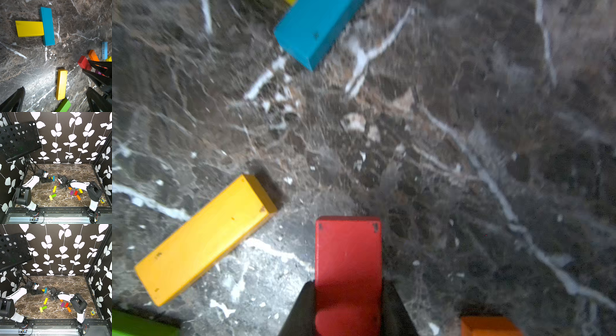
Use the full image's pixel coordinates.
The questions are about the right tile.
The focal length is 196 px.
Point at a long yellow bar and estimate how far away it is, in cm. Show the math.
Pixel: (205, 239)
Edge pixels: (193, 216), (225, 255)
Size in pixels = √((225 - 193)² + (255 - 216)²) = 50 px
Physical size ≈ 3.1 cm
Depth = focal length · physical size / size in pixels = 196 · 3.1 / 50 = 12.2 cm
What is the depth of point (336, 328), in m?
0.083
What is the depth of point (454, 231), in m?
0.129
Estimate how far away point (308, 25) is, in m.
0.123
